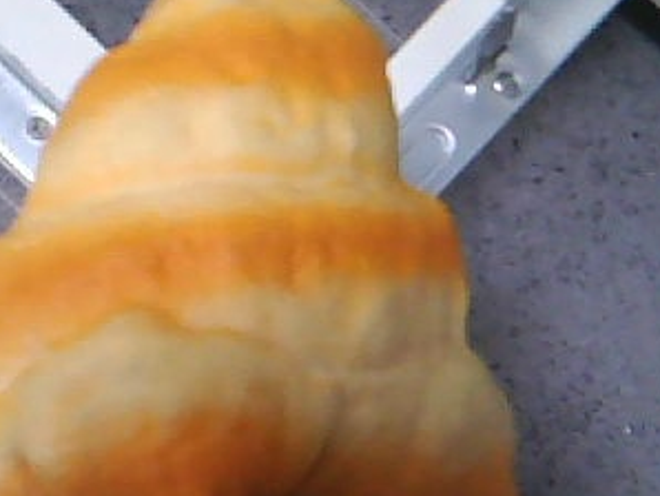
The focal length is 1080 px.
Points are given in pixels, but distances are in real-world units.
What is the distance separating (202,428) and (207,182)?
29mm

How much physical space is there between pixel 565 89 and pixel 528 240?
48 millimetres

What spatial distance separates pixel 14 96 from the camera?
0.265 meters

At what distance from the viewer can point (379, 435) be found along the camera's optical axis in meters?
0.118

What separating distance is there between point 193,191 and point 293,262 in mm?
14

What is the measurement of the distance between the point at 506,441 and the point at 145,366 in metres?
0.047

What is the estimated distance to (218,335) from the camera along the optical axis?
0.363ft

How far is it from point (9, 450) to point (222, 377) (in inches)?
0.89

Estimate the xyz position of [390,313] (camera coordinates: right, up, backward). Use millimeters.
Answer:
(7, -7, -122)

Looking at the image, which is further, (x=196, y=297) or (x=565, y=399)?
(x=565, y=399)

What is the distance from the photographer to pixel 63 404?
105mm

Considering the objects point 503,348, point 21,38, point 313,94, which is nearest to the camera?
point 313,94

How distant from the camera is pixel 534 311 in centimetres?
32.4

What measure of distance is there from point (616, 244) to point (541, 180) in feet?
0.095

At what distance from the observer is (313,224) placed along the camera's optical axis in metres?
0.120

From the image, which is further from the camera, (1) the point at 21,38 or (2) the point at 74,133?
(1) the point at 21,38

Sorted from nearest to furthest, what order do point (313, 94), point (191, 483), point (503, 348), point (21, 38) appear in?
point (191, 483), point (313, 94), point (21, 38), point (503, 348)

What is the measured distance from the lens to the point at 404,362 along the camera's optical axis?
122mm

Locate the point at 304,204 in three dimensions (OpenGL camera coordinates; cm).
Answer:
(-0.3, 0.5, -12.1)

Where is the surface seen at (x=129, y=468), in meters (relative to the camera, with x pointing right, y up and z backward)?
(-0.019, -0.021, -0.103)

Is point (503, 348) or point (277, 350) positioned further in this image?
point (503, 348)

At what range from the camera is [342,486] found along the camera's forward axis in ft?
0.378

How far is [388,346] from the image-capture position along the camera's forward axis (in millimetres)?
121
